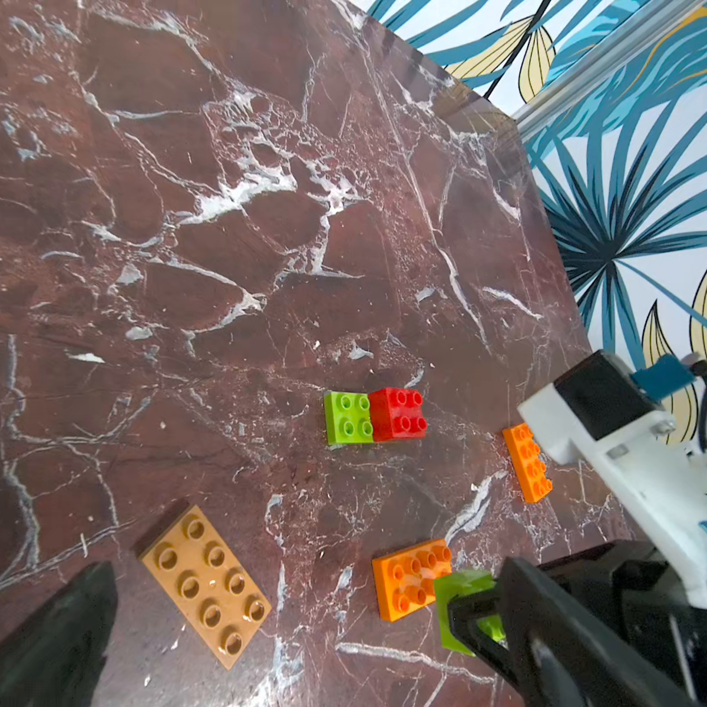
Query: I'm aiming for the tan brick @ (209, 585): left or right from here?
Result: left
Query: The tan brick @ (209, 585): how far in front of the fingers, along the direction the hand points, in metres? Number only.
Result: 0.058
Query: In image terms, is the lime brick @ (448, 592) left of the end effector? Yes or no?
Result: no
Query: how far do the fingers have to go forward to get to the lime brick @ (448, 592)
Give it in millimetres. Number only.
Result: 78
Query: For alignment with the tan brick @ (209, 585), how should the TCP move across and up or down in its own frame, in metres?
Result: left 0.045, down 0.088
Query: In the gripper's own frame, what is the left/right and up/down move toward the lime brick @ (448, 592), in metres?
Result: right 0.080, down 0.124
